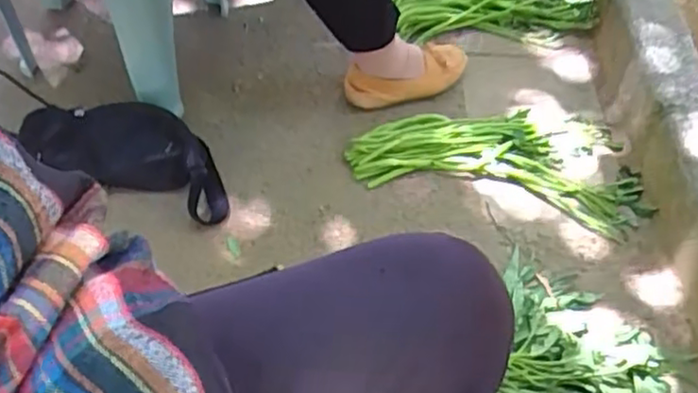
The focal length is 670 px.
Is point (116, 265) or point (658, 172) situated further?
point (658, 172)

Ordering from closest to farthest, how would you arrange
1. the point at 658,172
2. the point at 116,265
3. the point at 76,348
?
1. the point at 76,348
2. the point at 116,265
3. the point at 658,172

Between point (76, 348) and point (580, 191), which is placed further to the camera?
point (580, 191)

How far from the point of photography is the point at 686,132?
1.01m

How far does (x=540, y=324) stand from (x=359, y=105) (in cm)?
46.1

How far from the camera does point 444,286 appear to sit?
43.0 centimetres

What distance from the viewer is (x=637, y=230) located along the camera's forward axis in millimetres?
1055

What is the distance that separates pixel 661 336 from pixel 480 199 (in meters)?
0.31

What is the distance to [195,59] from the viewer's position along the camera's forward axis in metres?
1.14

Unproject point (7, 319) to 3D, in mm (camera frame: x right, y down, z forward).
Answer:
(-138, 50, 263)

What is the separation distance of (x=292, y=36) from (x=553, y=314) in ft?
2.29

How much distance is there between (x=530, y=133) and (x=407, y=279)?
77.4 cm

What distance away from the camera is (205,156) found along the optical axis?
3.284 feet

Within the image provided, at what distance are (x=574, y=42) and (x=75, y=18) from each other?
0.96m

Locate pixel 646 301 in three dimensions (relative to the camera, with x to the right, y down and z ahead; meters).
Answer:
(0.418, 0.148, 0.989)

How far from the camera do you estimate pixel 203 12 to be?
1310mm

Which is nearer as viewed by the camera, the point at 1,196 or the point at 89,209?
the point at 1,196

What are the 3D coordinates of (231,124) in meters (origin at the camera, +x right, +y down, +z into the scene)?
(-0.200, -0.123, 1.125)

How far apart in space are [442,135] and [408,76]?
129 mm

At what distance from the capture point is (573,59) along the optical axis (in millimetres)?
1303

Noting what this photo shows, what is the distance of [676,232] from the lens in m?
0.99

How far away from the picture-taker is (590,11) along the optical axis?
4.326 ft

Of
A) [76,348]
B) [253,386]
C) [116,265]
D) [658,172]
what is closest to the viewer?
[76,348]
